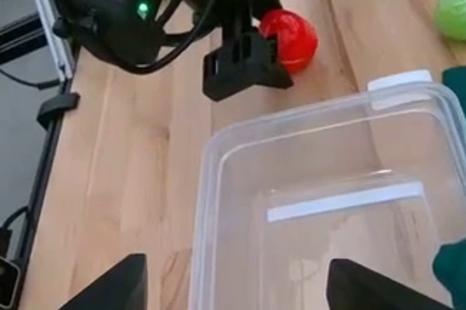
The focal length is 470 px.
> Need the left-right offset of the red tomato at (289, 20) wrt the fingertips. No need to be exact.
8 centimeters to the right, more or less.
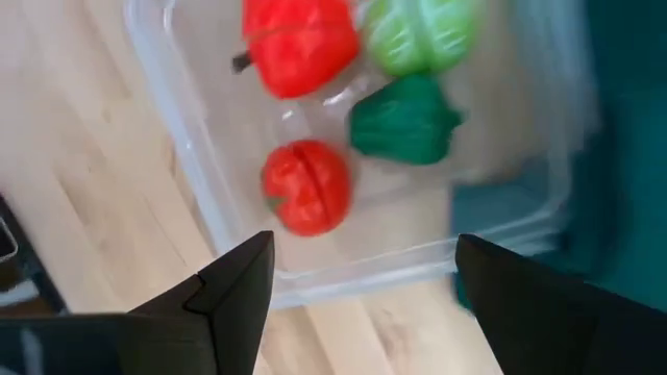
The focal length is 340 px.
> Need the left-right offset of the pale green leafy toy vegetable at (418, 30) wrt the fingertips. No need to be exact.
3 centimeters to the right, more or less.
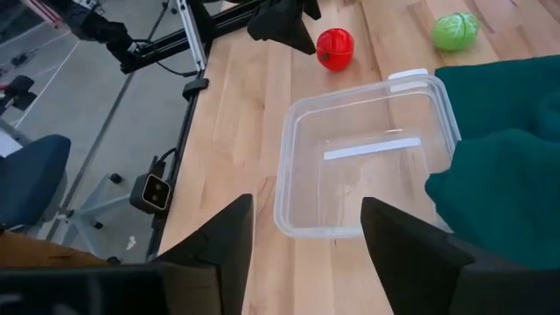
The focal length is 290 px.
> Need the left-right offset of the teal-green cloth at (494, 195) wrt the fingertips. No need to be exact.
13 centimeters to the right, more or less.
